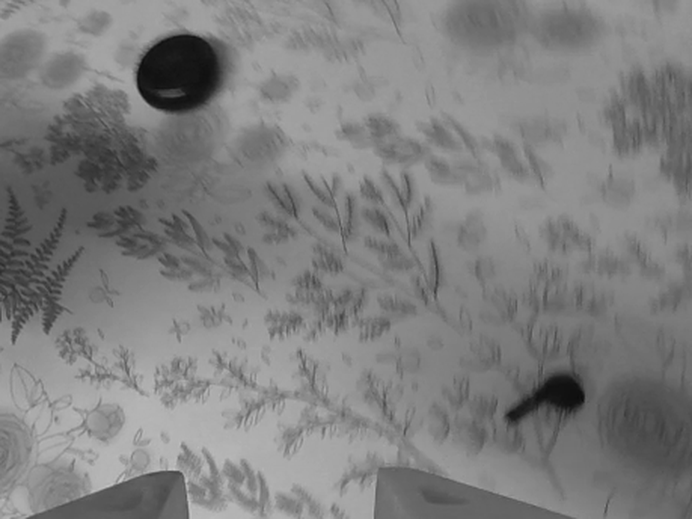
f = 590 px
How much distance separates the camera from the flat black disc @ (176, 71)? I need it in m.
approx. 0.324 m
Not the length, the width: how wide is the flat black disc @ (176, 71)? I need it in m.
approx. 0.048 m
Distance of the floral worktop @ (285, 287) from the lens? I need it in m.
approx. 0.287 m
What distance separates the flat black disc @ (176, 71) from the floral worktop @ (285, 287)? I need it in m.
approx. 0.137 m
